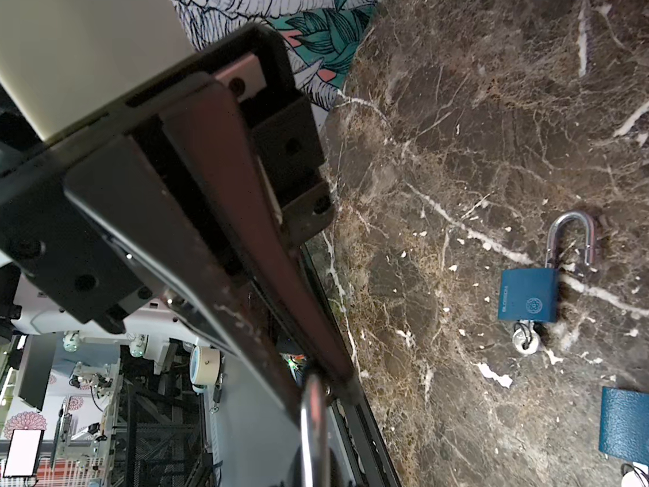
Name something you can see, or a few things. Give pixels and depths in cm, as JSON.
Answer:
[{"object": "small blue padlock", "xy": [530, 291], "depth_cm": 27.0}, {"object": "large blue padlock", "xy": [646, 432], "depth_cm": 19.8}]

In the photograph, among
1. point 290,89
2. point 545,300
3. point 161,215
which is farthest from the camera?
point 545,300

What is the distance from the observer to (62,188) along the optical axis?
0.099 meters

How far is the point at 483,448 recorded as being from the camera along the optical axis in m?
0.284

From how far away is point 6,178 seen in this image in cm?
10.0

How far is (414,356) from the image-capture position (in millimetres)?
365

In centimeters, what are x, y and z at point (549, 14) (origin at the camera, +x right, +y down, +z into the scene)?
(17.5, -16.6, 33.0)

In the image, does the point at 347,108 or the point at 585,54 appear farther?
the point at 347,108

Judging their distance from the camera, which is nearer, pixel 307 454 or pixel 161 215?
pixel 307 454

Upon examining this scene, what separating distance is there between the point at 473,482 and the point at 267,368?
28.5 cm

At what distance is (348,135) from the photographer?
571mm

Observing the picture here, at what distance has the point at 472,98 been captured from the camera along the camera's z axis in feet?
1.241

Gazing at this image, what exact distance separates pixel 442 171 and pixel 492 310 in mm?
144

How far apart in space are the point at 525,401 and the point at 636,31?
236 millimetres

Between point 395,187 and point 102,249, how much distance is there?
0.372 metres

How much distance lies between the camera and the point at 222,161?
9.5cm

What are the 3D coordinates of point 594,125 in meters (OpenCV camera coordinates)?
(0.181, -0.072, 0.276)

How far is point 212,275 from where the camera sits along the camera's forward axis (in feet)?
0.266
